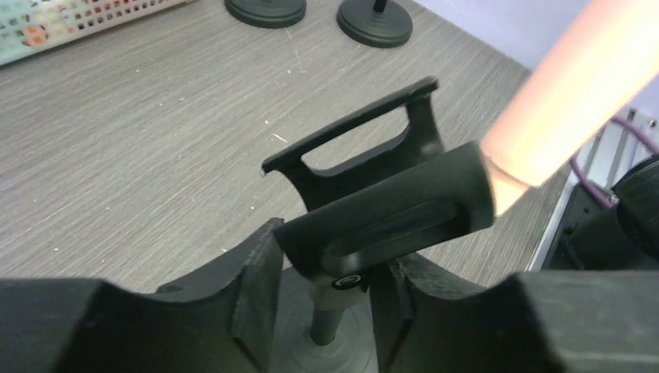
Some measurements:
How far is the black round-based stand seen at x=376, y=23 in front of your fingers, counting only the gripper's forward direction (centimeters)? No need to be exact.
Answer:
39 cm.
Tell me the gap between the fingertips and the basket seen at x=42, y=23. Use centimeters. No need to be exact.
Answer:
36 cm.
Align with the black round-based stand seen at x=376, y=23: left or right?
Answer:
Right.
